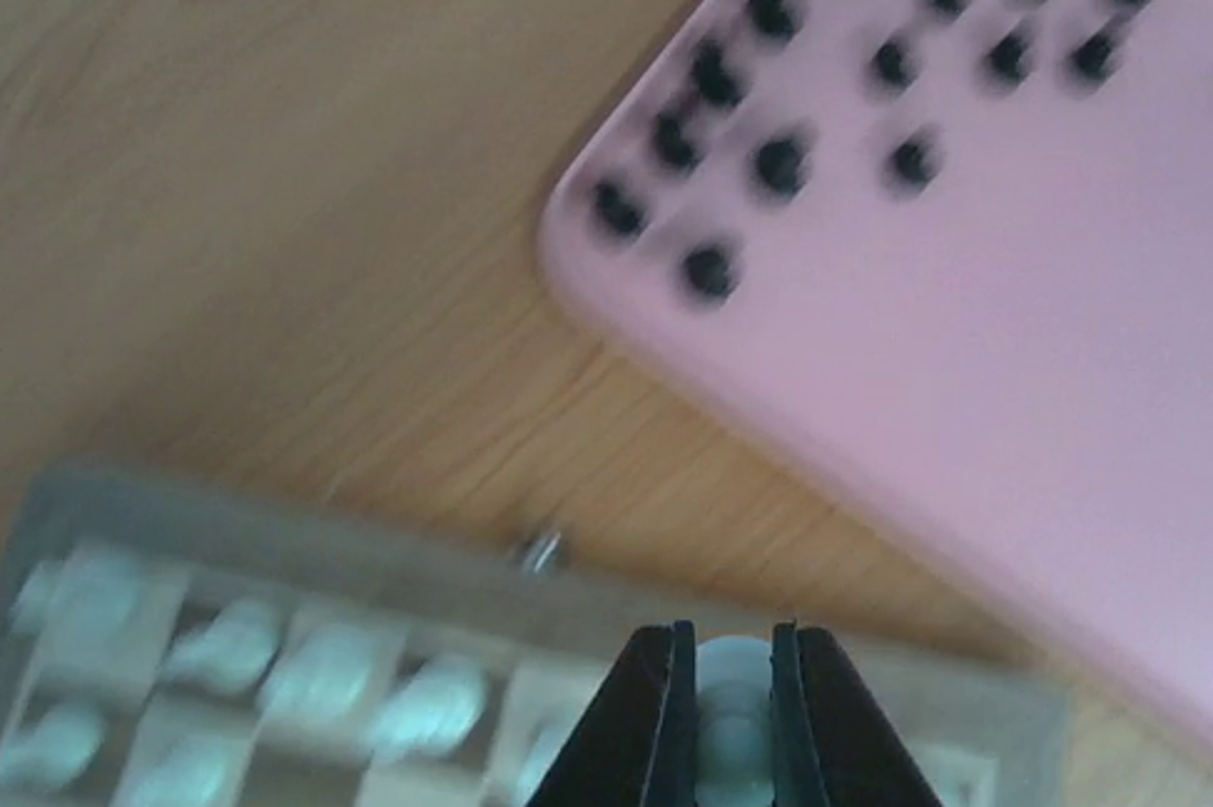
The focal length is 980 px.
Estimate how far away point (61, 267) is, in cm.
30.5
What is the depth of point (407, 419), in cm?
29.3
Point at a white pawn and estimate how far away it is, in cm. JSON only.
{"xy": [427, 718], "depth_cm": 24.7}
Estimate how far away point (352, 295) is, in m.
0.303
